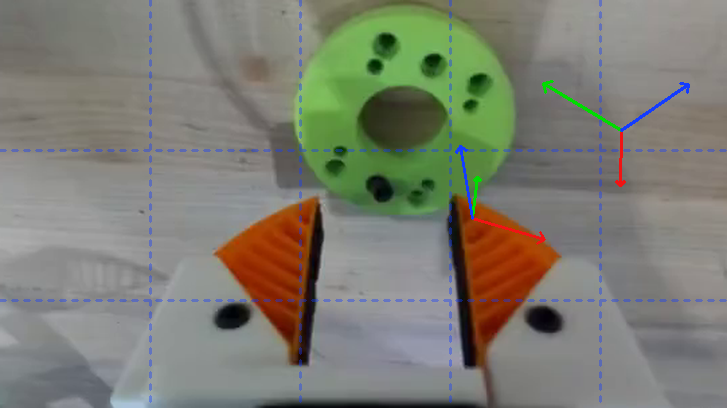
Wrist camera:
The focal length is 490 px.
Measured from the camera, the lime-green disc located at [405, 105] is twenty-one centimetres away.
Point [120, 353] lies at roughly thirty-three centimetres from the camera.
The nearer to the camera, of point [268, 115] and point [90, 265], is point [268, 115].
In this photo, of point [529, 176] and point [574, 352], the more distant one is point [529, 176].
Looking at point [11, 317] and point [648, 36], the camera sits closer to point [648, 36].
